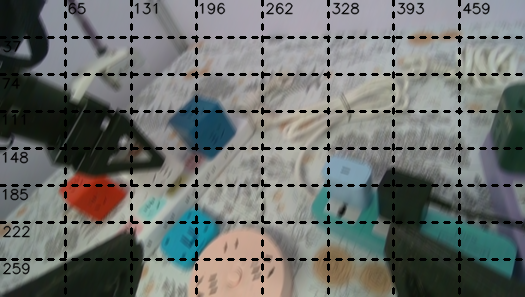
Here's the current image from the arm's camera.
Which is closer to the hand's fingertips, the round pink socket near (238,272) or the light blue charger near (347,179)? The light blue charger
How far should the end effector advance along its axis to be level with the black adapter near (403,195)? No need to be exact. Around 10 centimetres
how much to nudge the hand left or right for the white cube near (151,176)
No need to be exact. Left: 14 centimetres
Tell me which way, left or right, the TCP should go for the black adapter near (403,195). Right
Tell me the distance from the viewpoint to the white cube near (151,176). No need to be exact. Around 31 centimetres
